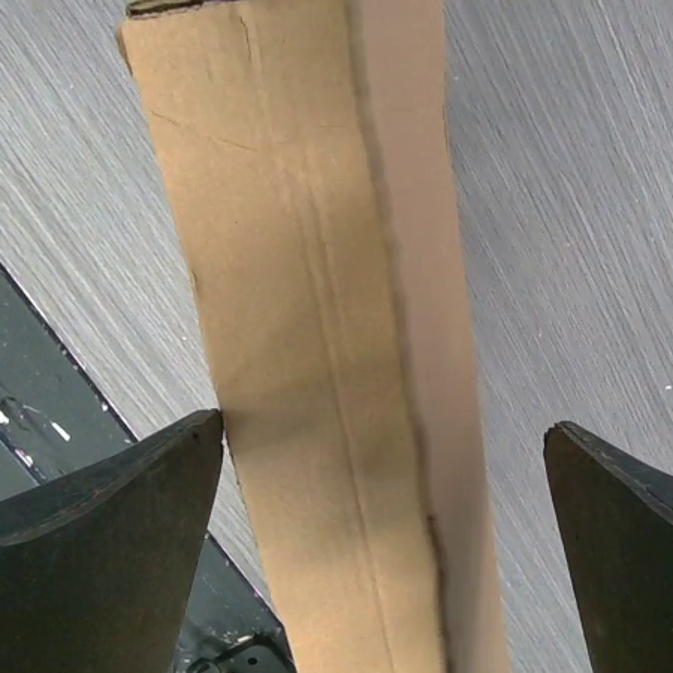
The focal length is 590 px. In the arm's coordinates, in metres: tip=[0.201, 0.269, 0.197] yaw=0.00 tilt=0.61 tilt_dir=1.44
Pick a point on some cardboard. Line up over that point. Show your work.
Cardboard: pixel (295, 112)
Going straight down, the gripper lands at: (381, 429)
Error right in the picture ≈ -0.019 m
Error up in the picture ≈ 0.074 m
Picture right, in the arm's axes = (cos(yaw), sin(yaw)) = (cos(0.00), sin(0.00)) = (1.000, 0.000)
Picture up, in the arm's axes = (-sin(yaw), cos(yaw)) = (0.000, 1.000)
Move = error right · picture right + error up · picture up = -0.019 · (1.000, 0.000) + 0.074 · (0.000, 1.000) = (-0.019, 0.074) m
Goal = tip + move = (0.201, 0.269) + (-0.019, 0.074) = (0.182, 0.343) m
Distance to move = √((-0.019)² + 0.074²) = 0.076 m
Lined up already (within 0.02 m)? 0.076 ≥ 0.02, so no
